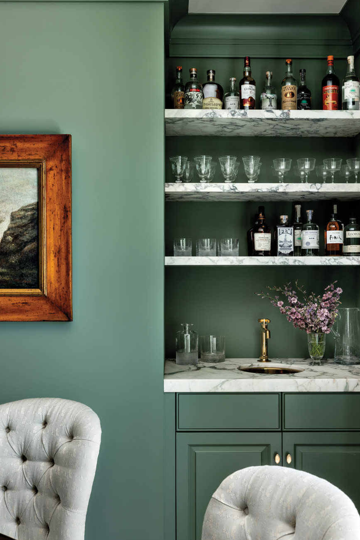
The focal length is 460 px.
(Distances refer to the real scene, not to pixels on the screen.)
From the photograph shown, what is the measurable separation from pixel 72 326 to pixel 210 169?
3.31ft

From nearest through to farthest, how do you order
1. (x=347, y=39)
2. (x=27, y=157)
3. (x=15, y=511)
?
1. (x=15, y=511)
2. (x=27, y=157)
3. (x=347, y=39)

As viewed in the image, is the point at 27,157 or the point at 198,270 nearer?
the point at 27,157

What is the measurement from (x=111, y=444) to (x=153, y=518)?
0.36 metres

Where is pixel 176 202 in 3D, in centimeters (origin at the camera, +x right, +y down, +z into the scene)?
(-2, -38, 255)

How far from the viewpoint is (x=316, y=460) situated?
2.03m

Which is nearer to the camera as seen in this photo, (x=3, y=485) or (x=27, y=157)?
(x=3, y=485)

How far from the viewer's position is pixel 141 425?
201 centimetres

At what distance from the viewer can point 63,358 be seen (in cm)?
204

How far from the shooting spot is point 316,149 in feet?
8.44

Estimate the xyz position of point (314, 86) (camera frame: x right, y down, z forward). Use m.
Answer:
(0.77, -1.04, 2.56)

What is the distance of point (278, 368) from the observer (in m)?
2.35

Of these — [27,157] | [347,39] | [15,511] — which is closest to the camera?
[15,511]

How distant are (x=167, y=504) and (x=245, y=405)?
1.78ft

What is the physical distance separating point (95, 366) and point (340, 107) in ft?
5.93

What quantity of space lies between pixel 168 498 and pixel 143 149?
154 centimetres

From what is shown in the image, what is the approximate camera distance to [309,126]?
91.9 inches

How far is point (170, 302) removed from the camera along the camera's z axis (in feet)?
8.36

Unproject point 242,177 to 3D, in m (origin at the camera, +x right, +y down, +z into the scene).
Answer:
(0.35, -0.52, 2.56)

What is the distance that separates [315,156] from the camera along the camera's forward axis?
8.45 ft

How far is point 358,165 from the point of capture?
7.52ft

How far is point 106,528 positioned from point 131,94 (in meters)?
1.90
